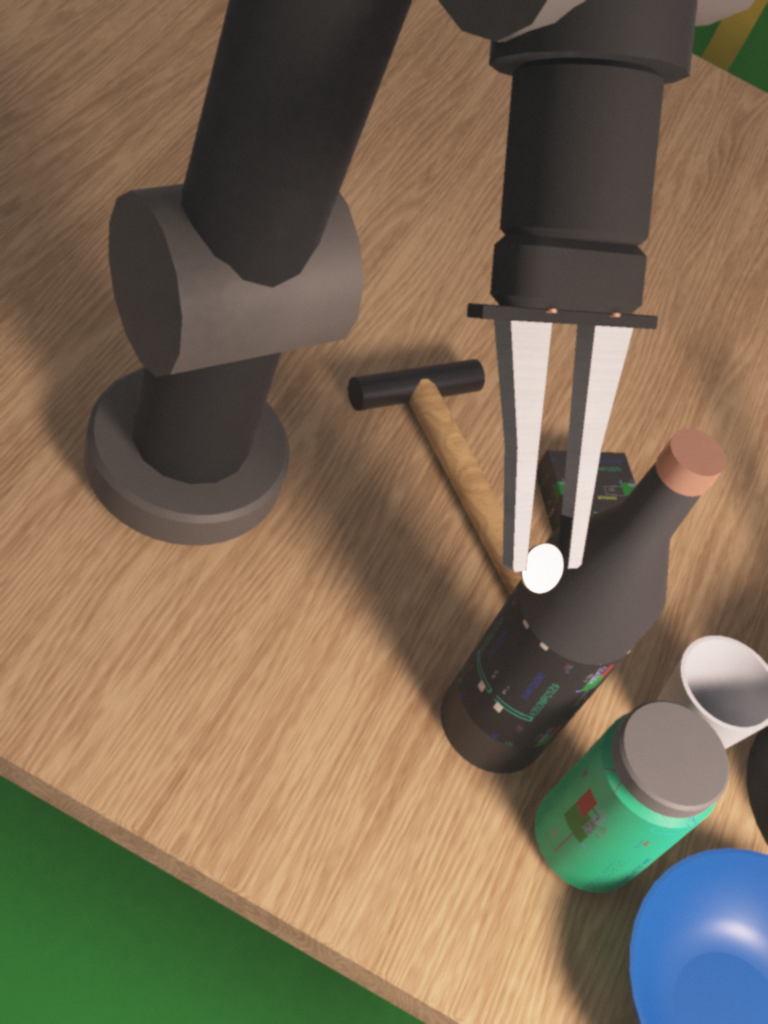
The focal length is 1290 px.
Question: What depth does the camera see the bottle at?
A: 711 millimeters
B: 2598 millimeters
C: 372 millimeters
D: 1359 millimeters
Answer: A

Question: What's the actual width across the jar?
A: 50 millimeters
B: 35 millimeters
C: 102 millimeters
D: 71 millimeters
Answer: D

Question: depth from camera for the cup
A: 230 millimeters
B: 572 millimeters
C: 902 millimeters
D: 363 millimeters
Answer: C

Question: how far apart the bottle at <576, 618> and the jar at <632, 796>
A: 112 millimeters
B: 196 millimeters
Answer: A

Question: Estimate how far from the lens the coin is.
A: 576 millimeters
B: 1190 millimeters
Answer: A

